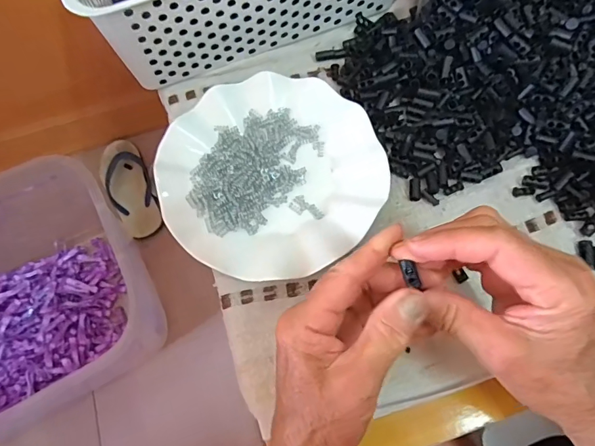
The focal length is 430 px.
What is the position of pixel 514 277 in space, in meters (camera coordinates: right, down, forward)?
(0.112, 0.027, 0.228)

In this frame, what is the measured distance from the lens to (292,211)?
359 millimetres

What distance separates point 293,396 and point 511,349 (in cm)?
11.7

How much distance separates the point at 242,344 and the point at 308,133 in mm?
187

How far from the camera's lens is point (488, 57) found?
36.3 centimetres

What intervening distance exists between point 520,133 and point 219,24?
27.2 cm

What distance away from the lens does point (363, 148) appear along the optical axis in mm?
364

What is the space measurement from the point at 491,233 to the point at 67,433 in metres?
0.81

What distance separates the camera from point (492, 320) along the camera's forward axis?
0.793 ft

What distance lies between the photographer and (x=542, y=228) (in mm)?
353

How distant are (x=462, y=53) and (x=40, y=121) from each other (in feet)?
2.66

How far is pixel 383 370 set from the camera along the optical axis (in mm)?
232

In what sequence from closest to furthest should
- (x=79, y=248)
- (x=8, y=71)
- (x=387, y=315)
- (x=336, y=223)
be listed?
1. (x=387, y=315)
2. (x=336, y=223)
3. (x=8, y=71)
4. (x=79, y=248)

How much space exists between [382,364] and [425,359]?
4.16 inches

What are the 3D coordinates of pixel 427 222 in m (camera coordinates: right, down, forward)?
(0.106, -0.001, 0.358)

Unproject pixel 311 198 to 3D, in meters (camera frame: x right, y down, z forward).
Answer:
(0.012, -0.021, 0.361)

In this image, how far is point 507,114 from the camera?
369mm

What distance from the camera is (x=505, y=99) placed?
0.37 metres

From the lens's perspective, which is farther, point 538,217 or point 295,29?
point 295,29

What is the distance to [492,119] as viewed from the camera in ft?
1.21

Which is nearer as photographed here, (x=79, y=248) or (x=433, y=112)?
(x=433, y=112)

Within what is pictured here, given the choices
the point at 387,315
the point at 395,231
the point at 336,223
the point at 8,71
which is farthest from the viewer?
the point at 8,71
